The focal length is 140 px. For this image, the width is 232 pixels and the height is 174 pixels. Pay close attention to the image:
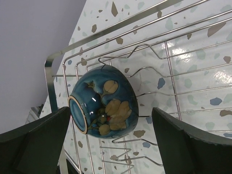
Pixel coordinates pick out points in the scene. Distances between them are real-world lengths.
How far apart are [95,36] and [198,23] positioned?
0.167m

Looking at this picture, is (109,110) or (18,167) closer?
(18,167)

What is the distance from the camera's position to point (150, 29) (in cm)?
26.2

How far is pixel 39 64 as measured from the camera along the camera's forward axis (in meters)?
0.379

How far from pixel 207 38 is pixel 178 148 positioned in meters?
0.204

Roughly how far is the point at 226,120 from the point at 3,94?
482 millimetres

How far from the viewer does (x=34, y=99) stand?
446 millimetres

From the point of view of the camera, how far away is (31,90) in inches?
16.45

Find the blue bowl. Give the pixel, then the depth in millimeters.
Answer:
(105,107), 181 millimeters

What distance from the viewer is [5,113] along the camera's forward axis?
15.60 inches

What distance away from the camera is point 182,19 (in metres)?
0.235

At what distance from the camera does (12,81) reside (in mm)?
354

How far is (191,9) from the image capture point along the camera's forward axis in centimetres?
22.8

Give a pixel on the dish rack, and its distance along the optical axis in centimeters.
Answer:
(49, 76), 24.4 centimeters

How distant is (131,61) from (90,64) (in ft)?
0.338

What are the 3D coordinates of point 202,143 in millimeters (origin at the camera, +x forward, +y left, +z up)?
(63, -38, -25)

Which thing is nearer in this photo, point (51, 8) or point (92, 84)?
point (92, 84)

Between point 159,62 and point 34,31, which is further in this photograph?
point 34,31

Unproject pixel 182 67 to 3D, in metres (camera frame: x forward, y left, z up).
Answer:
(0.239, -0.109, 0.035)
